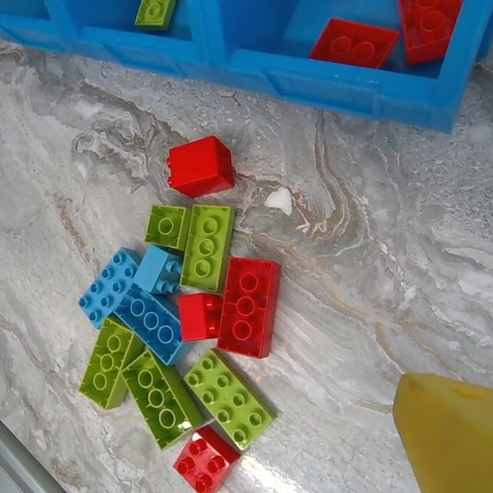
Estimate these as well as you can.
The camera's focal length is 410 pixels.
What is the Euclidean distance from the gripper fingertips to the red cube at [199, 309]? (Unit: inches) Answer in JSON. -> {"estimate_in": 7.3}
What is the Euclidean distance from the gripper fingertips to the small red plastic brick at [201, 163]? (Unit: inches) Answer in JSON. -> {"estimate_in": 8.8}
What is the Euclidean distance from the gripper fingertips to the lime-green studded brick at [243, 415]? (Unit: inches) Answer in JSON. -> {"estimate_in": 7.9}
